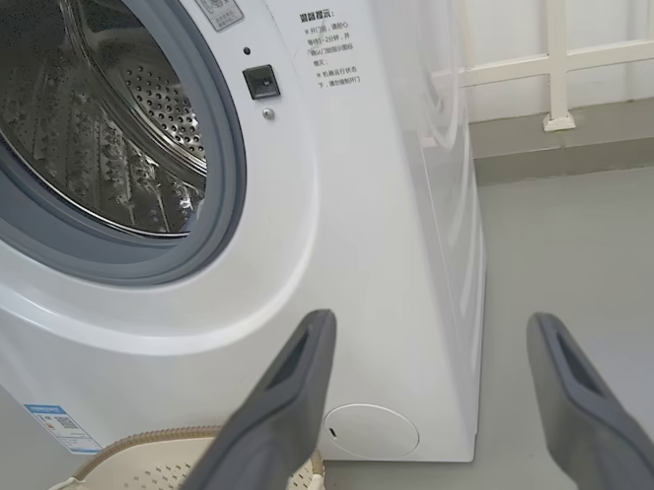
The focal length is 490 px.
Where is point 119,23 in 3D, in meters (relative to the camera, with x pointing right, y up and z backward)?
(-0.273, 0.298, -0.692)

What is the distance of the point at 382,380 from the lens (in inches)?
18.59

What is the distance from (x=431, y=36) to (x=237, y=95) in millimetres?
184

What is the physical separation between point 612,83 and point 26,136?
1.065 metres

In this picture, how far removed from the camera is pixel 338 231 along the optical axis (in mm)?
383

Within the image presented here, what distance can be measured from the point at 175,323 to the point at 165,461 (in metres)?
0.163

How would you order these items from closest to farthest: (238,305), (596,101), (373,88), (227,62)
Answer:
(373,88), (227,62), (238,305), (596,101)

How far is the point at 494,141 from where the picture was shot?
1.037m

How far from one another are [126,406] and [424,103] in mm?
503

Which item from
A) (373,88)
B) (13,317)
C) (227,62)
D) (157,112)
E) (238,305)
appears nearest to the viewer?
(373,88)

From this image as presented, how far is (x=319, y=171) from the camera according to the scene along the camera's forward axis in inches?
14.06

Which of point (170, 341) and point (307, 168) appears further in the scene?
point (170, 341)

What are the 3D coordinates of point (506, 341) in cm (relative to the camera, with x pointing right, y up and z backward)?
(25.9, -14.1, -66.4)

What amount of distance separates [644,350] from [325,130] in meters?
0.527

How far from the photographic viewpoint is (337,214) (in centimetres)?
37.4

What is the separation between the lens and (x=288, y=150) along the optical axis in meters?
0.375

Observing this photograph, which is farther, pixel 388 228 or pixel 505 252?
pixel 505 252

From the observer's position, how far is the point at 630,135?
89.0 centimetres

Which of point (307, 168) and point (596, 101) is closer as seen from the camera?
point (307, 168)

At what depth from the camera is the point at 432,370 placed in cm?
44.7

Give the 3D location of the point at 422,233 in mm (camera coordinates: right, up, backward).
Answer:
(74, 9, -365)

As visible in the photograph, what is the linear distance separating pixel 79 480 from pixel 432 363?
0.388 meters

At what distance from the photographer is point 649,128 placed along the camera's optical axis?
0.892 m
